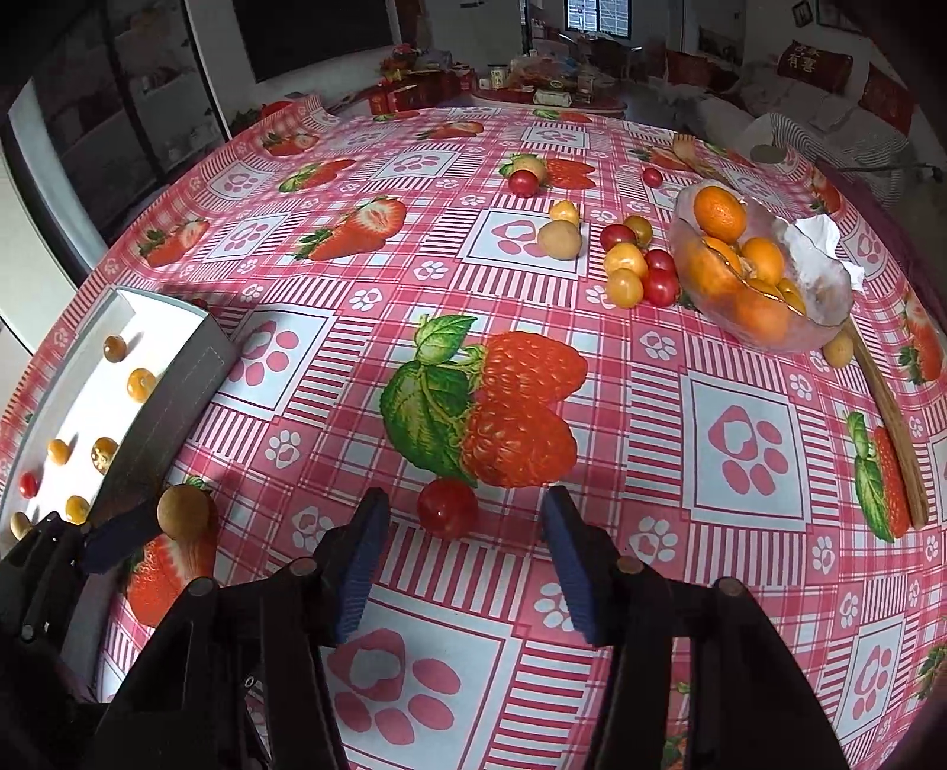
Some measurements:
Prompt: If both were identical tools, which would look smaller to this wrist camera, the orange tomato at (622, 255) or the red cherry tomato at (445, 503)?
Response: the orange tomato

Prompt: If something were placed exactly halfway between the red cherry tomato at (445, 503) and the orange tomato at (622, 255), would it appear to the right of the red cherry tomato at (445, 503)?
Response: yes

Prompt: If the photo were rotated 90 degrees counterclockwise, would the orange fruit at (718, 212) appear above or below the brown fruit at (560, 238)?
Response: above

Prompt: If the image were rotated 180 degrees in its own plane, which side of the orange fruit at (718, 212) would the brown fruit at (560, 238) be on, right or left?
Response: right

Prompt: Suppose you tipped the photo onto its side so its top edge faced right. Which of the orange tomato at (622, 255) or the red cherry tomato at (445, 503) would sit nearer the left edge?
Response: the red cherry tomato

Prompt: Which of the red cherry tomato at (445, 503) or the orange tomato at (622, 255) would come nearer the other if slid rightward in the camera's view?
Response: the red cherry tomato

